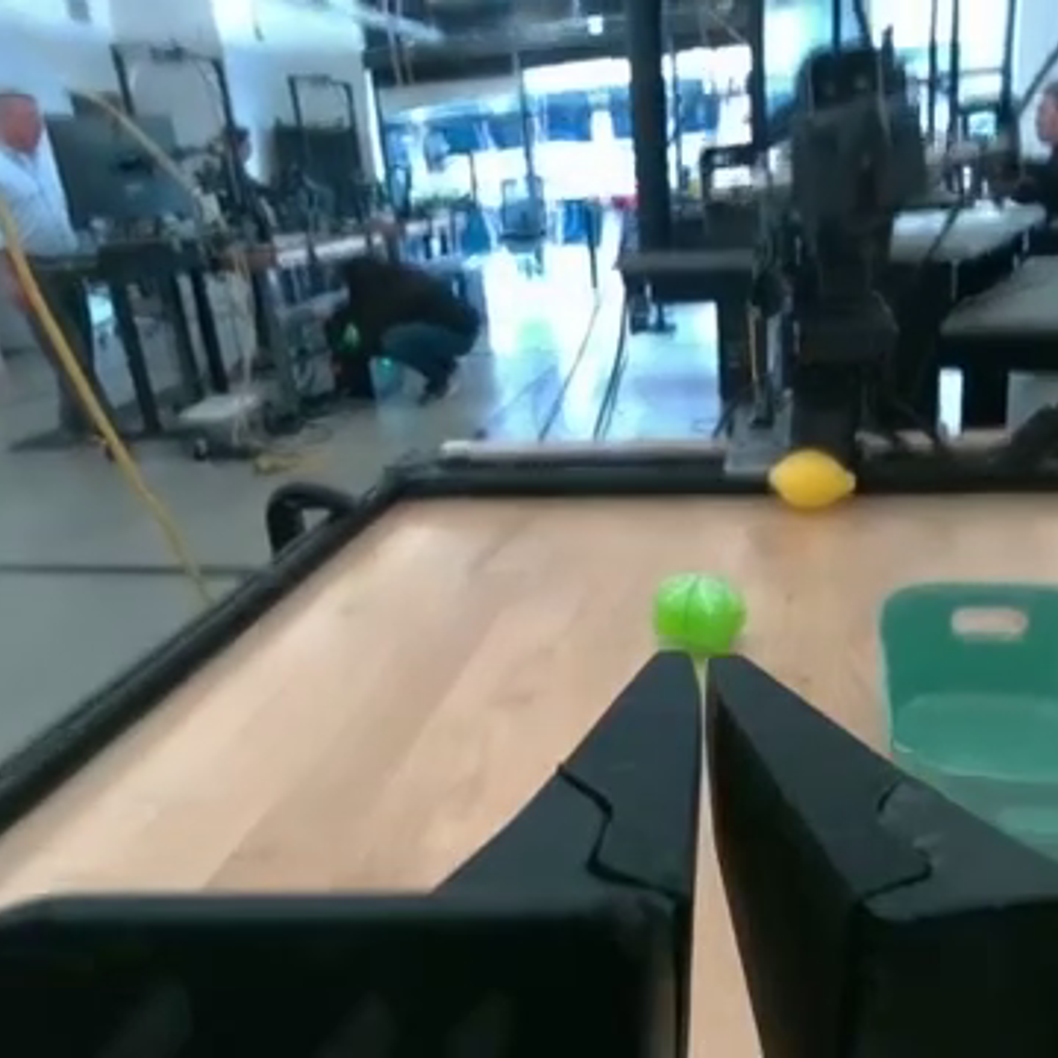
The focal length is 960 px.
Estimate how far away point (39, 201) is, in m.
3.881
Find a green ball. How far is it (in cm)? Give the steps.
Pixel: (697, 615)
Opposite edges: (653, 615), (745, 615)
Apparent size = 745 - 653 = 92 px
True size ≈ 4.7 cm
Distance = focal length · true size / apparent size = 960 · 4.7 / 92 = 49.0 cm
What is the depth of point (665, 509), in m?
0.726
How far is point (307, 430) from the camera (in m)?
4.328
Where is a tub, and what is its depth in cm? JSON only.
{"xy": [1044, 721], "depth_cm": 41.8}
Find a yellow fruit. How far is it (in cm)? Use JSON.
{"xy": [815, 477], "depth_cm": 69.3}
